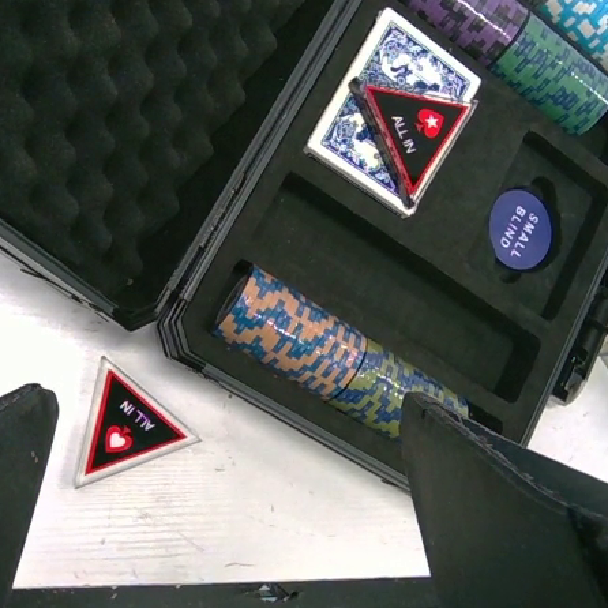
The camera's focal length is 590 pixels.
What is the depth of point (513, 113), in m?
0.330
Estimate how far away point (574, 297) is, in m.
0.338
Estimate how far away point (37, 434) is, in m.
0.137
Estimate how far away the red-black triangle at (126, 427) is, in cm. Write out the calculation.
Real size ≈ 5.1 cm
Edge pixels: (84, 475), (149, 401)
Size in the image = √((149 - 84)² + (475 - 401)²) = 98 px
Depth = focal length × real size / size in the image = 590 × 5.1 / 98 = 30.7 cm
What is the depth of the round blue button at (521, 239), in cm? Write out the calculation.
Real size ≈ 4.8 cm
Edge pixels: (521, 190), (521, 270)
Size in the image = 270 - 190 = 80 px
Depth = focal length × real size / size in the image = 590 × 4.8 / 80 = 35.4 cm
